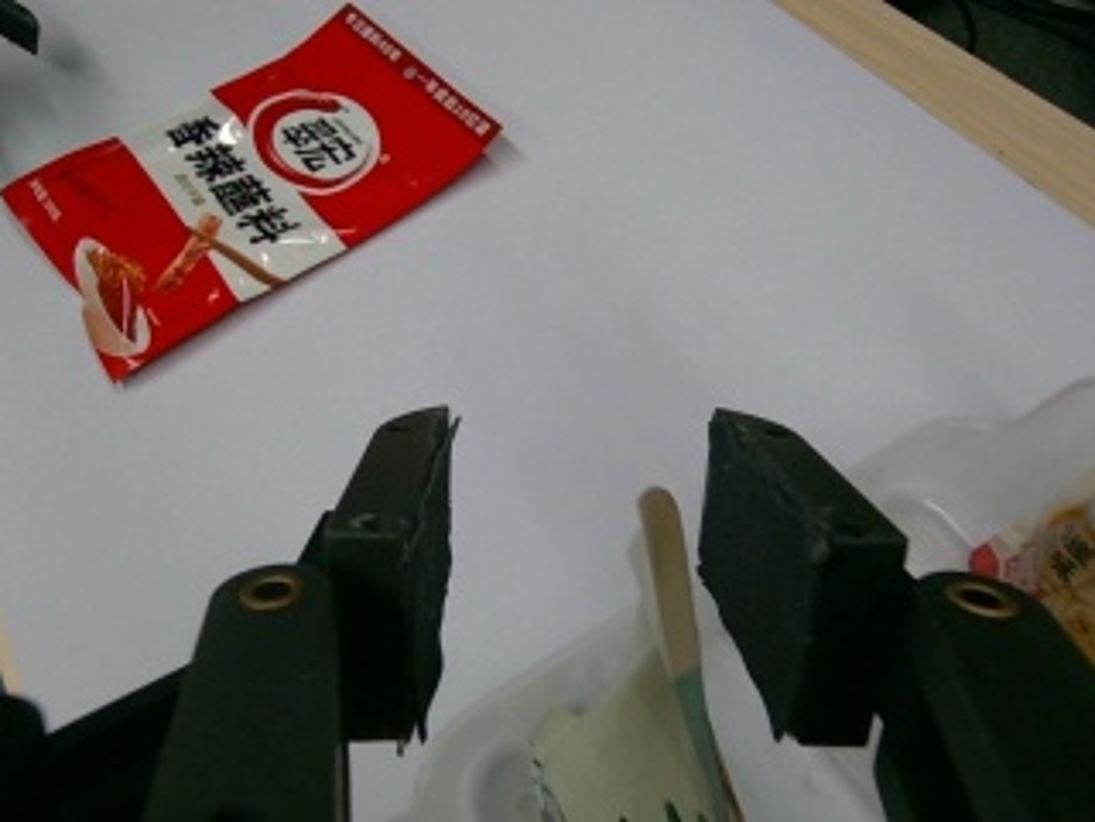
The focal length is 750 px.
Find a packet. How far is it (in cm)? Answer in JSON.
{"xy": [183, 217], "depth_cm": 37.0}
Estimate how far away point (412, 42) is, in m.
0.45
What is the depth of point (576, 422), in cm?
31.8
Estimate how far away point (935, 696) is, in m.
0.06
